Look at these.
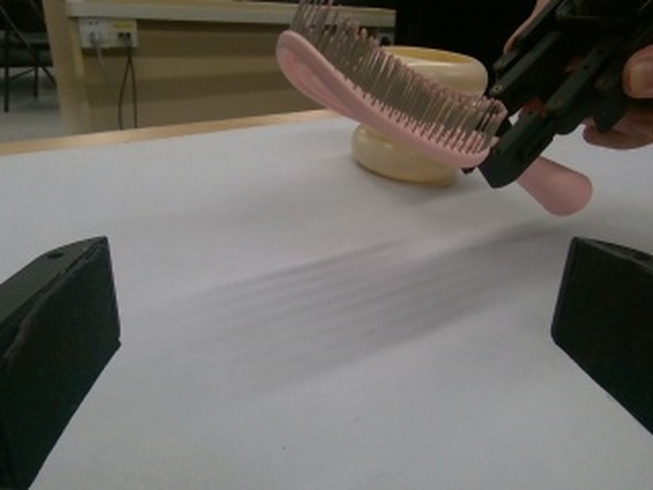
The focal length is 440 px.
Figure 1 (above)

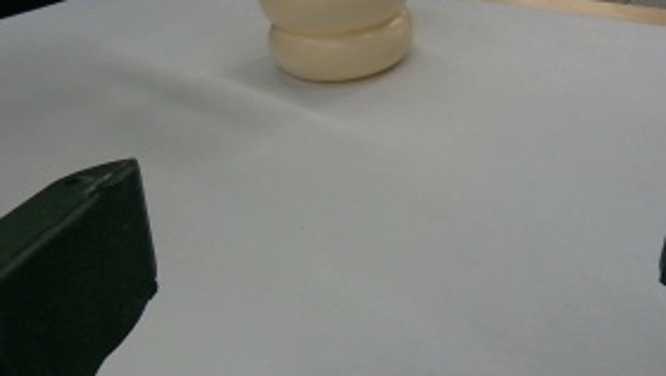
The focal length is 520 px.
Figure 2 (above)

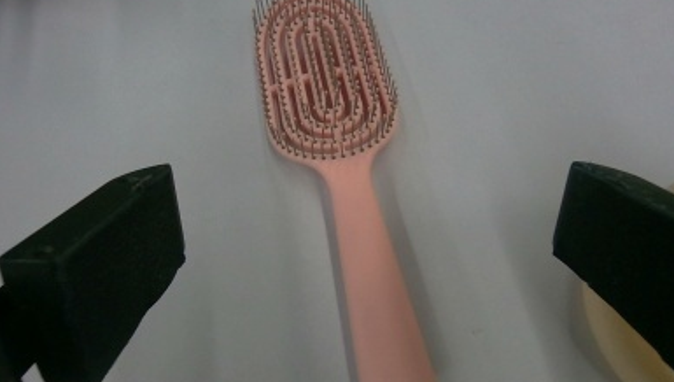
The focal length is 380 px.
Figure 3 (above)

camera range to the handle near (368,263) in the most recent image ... 16.2 cm.
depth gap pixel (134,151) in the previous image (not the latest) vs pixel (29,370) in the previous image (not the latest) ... 24.1 cm.
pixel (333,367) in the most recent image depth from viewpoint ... 17.2 cm.
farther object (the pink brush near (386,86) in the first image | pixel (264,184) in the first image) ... Pixel (264,184) in the first image.
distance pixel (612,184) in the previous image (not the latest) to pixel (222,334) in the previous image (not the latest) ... 17.6 cm.
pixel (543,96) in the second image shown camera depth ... 29.7 cm.
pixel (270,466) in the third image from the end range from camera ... 15.2 cm.
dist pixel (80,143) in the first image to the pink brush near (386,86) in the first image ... 38.3 cm.
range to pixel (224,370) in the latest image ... 17.3 cm.
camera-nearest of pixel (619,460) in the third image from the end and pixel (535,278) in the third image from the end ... Pixel (619,460) in the third image from the end.
